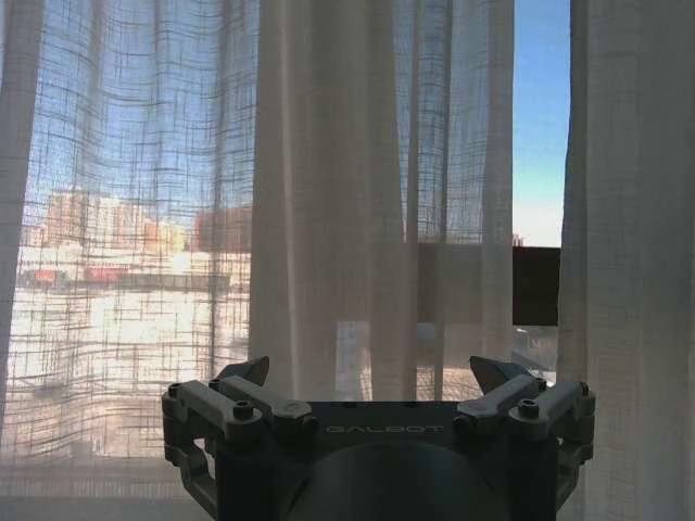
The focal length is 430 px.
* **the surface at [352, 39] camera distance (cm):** 370
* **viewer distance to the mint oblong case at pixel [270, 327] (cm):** Not found
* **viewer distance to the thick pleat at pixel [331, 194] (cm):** 375
